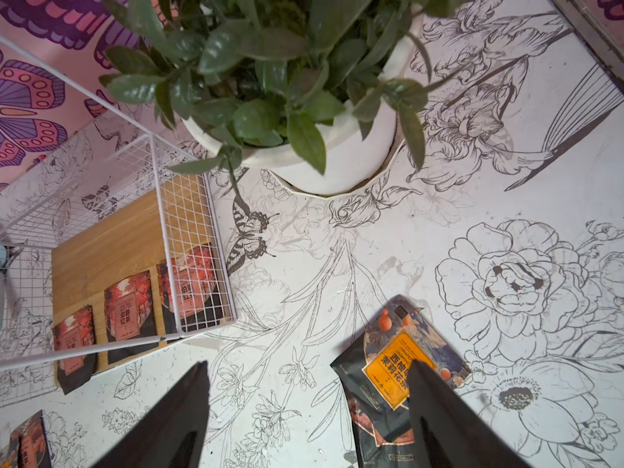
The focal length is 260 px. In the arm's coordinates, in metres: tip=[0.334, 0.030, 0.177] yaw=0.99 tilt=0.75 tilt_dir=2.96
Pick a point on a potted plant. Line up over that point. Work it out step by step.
Potted plant: at (288, 80)
Spot straight below the gripper: (368, 327)
Offset right in the image ≈ -0.006 m
Offset up in the image ≈ 0.110 m
Image right, in the arm's axes = (cos(yaw), sin(yaw)) = (cos(0.99), sin(0.99)) = (0.549, 0.836)
Image up, in the arm's axes = (-sin(yaw), cos(yaw)) = (-0.836, 0.549)
Move = offset right × image right + offset up × image up = -0.006 × (0.549, 0.836) + 0.110 × (-0.836, 0.549) = (-0.095, 0.055) m
Target = tip + move = (0.334, 0.030) + (-0.095, 0.055) = (0.239, 0.085) m
Length of the move = √((-0.095)² + 0.055²) = 0.110 m
Lined up before moving (within 0.02 m)? 0.110 ≥ 0.02, so no
